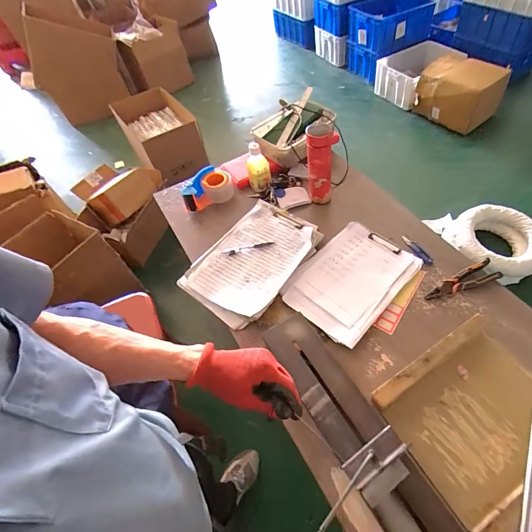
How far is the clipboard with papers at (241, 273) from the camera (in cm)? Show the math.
Endpoints: (290, 214), (210, 311)
Physical size ≈ 32.5 cm
Apparent size = √((290 − 210)² + (311 − 214)²) = 126 px
Focal length ≈ 320 px
Depth = focal length × physical size ÷ apparent size = 320 × 32.5 ÷ 126 = 82.5 cm
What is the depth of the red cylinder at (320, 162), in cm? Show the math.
Endpoints: (320, 120), (324, 204)
Physical size ≈ 23.4 cm
Apparent size = √((324 − 320)² + (204 − 120)²) = 84 px
Depth = focal length × physical size ÷ apparent size = 320 × 23.4 ÷ 84 = 89.1 cm
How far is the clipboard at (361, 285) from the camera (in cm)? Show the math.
Endpoints: (384, 238), (312, 322)
Physical size ≈ 27.6 cm
Apparent size = √((384 − 312)² + (322 − 238)²) = 111 px
Depth = focal length × physical size ÷ apparent size = 320 × 27.6 ÷ 111 = 79.6 cm
